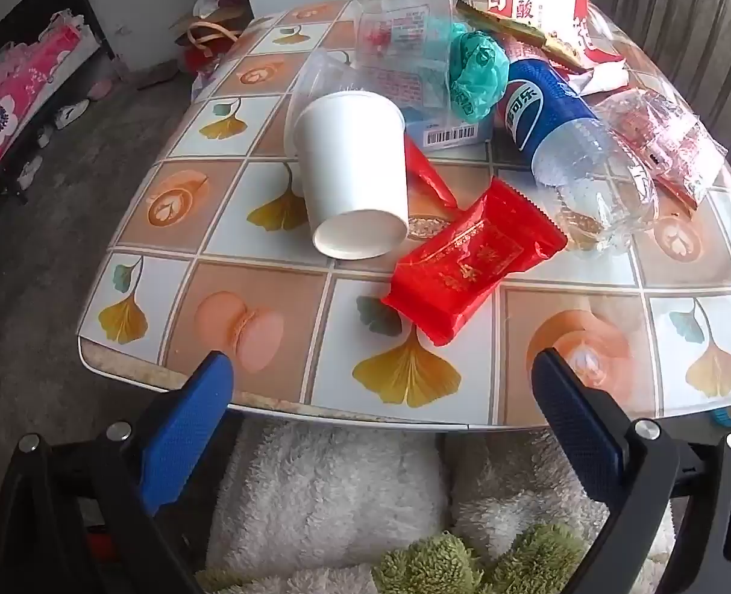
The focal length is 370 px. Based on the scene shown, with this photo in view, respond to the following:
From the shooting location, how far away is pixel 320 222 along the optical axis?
0.198 m

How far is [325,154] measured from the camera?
197mm

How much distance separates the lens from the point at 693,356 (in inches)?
6.08

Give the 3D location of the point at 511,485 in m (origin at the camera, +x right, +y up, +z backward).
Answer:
(0.106, -0.146, -0.237)

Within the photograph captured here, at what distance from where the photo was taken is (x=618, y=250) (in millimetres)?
199

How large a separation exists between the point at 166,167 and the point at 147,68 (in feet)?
7.003

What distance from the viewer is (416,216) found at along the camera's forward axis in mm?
232

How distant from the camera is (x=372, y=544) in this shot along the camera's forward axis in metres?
0.224

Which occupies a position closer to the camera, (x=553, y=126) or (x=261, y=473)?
(x=553, y=126)

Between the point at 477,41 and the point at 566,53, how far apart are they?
0.451 feet

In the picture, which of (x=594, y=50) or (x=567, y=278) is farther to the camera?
(x=594, y=50)

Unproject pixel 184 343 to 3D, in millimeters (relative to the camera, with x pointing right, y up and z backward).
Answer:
(-112, -31, -209)

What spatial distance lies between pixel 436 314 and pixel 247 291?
0.115m

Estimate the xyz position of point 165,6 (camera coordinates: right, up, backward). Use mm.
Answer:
(-1181, 1583, -1376)

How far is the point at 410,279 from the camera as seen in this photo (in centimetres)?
19.5

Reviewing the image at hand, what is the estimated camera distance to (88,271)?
936mm

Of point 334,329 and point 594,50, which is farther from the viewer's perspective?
point 594,50

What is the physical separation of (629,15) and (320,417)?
1.977 metres

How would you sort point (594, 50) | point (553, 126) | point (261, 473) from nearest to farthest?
point (553, 126) → point (261, 473) → point (594, 50)

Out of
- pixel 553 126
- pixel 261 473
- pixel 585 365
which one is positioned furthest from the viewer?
pixel 261 473

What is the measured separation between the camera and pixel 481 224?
8.16 inches

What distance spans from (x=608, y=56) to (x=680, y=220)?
0.280 metres

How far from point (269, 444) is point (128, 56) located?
8.230 feet
